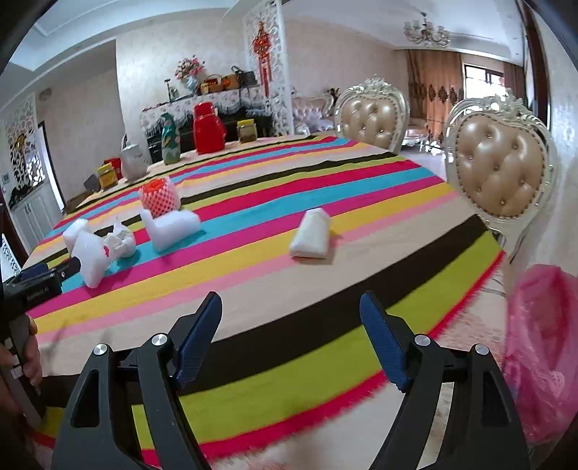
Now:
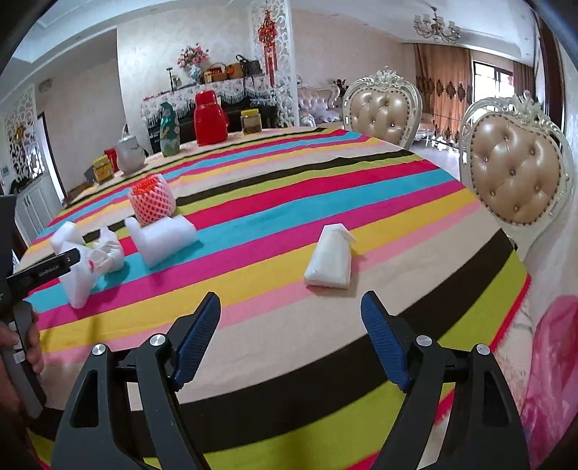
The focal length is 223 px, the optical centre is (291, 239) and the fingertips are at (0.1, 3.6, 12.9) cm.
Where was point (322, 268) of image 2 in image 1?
[303, 241]
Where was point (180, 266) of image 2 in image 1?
[186, 249]
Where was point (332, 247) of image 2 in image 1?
[312, 225]
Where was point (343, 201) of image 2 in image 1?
[328, 195]
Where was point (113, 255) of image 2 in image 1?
[126, 241]
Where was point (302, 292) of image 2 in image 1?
[287, 262]
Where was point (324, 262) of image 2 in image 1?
[305, 236]
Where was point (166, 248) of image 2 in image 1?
[174, 235]
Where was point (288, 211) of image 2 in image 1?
[279, 205]
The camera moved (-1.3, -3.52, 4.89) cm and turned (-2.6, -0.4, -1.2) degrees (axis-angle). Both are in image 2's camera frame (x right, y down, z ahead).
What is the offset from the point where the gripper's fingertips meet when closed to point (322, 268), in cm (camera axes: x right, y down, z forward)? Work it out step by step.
Same point in image 1: (303, 241)
Lens distortion: small
Without the rotation = (303, 241) rotated by (2.6, 0.4, 1.2) degrees = (305, 231)
Shift in y = 231 - 268 = -37 px
Pixels from centre = 231 - 239 = -8 px
Depth = (focal length * move down - pixels from centre * move ahead) / shift = (223 * (-3.52) - (-8) * 4.89) / (-37) = (-784.96 - (-39.12)) / (-37) = -745.84 / (-37) = 20.2 cm
Right of the camera = (x - centre x) * depth / focal length = (322 - 291) * 20.2 / 223 = 2.8 cm
Down from the camera = (y - centre y) * depth / focal length = (268 - 239) * 20.2 / 223 = 2.6 cm
From the fingertips = (right, down, depth) - fingertips = (2.8, 2.6, 20.2) - (0.1, 3.6, 12.9) = (2.7, -1.0, 7.3) cm
Is that point where the fingertips would close? no
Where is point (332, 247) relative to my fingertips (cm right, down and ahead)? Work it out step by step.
Same point in image 1: (312, 225)
Lens distortion: small
Without the rotation = (312, 225) rotated by (2.6, 0.4, 1.2) degrees = (314, 215)
Shift in y = 215 - 247 = -32 px
Pixels from centre = 215 - 239 = -24 px
Depth = (focal length * move down - pixels from centre * move ahead) / shift = (223 * (-3.52) - (-24) * 4.89) / (-32) = (-784.96 - (-117.36)) / (-32) = -667.6 / (-32) = 20.9 cm
Right of the camera ~ 4.0 cm
Down from the camera ~ 0.8 cm
From the fingertips = (right, down, depth) - fingertips = (4.0, 0.8, 20.9) - (0.1, 3.6, 12.9) = (3.9, -2.8, 8.0) cm
Is that point where the fingertips would close? no
